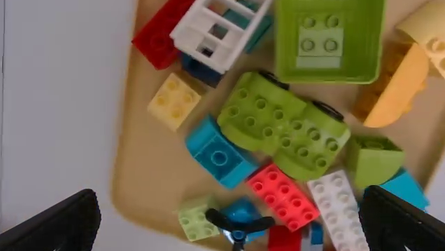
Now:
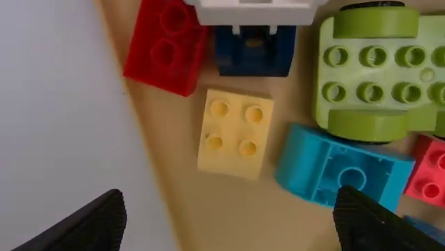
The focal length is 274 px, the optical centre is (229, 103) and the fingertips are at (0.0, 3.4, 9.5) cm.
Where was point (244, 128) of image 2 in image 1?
[179, 102]
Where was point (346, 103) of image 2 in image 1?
[234, 118]
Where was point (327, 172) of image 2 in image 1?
[210, 147]
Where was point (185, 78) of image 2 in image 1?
[161, 60]
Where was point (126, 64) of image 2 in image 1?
[135, 37]
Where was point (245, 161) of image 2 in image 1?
[172, 119]
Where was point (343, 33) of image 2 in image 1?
[250, 84]
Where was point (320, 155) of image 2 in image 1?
[209, 137]
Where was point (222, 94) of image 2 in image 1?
[177, 79]
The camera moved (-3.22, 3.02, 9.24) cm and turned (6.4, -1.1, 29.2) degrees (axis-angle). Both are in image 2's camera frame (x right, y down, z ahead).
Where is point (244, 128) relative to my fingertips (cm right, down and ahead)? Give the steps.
In image 1: (179, 102)
Lens distortion: small
Corrected for the turn = (179, 102) rotated by (-6.4, 1.1, -29.2) degrees = (197, 155)
Shift in x = 197 - 244 = -47 px
Pixels from centre = 197 - 229 = -32 px
Depth = (focal length * move right - pixels from centre * move ahead) / shift = (274 * (-3.22) - (-32) * 9.24) / (-47) = (-882.28 - (-295.68)) / (-47) = -586.6 / (-47) = 12.5 cm
Right of the camera = (x - centre x) * depth / focal length = (244 - 229) * 12.5 / 274 = 0.7 cm
Down from the camera = (y - centre y) * depth / focal length = (128 - 103) * 12.5 / 274 = 1.1 cm
From the fingertips = (right, down, depth) - fingertips = (0.7, 1.1, 12.5) - (0.0, 3.4, 9.5) = (0.7, -2.3, 3.0) cm
Is that point where the fingertips would close? no
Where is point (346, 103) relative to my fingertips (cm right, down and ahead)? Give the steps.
In image 1: (234, 118)
Lens distortion: small
Corrected for the turn = (234, 118) rotated by (-6.4, 1.1, -29.2) degrees = (254, 142)
Shift in x = 254 - 346 = -92 px
Pixels from centre = 254 - 229 = 25 px
Depth = (focal length * move right - pixels from centre * move ahead) / shift = (274 * (-3.22) - 25 * 9.24) / (-92) = (-882.28 - 231) / (-92) = -1113.28 / (-92) = 12.1 cm
Right of the camera = (x - centre x) * depth / focal length = (346 - 229) * 12.1 / 274 = 5.2 cm
Down from the camera = (y - centre y) * depth / focal length = (103 - 103) * 12.1 / 274 = 0.0 cm
From the fingertips = (right, down, depth) - fingertips = (5.2, 0.0, 12.1) - (0.0, 3.4, 9.5) = (5.2, -3.4, 2.6) cm
Is that point where the fingertips would close? no
